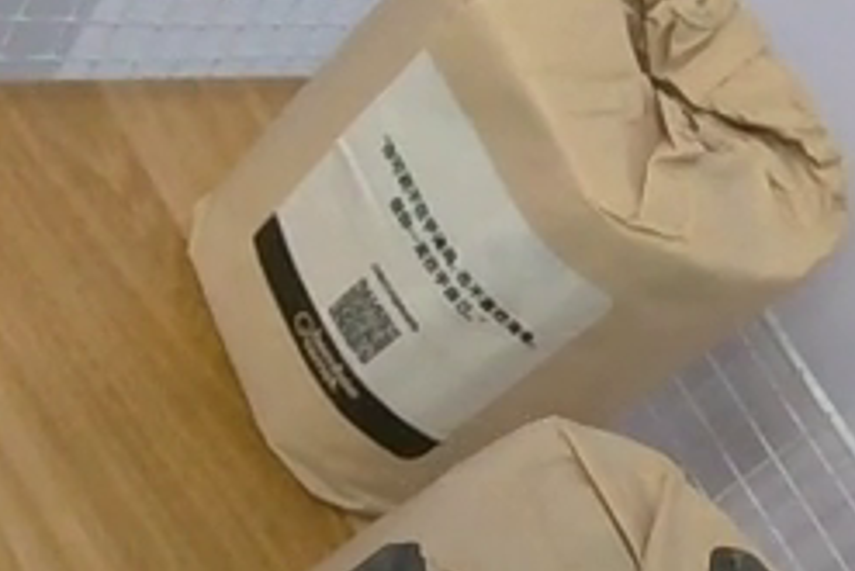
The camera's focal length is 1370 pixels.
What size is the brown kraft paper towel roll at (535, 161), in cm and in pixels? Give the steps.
Actual span ≈ 13.8 cm
Endpoints: (241, 373), (747, 10)
Span in pixels = √((747 - 241)² + (373 - 10)²) = 623 px
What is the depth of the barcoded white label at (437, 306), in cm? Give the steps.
Actual span ≈ 5.9 cm
Endpoints: (326, 156), (501, 392)
Span in pixels = √((501 - 326)² + (392 - 156)²) = 294 px
Distance = focal length · actual span / span in pixels = 1370 · 5.9 / 294 = 27.5 cm
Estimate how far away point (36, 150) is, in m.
0.311
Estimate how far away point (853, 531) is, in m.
0.371
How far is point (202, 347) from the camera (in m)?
0.312
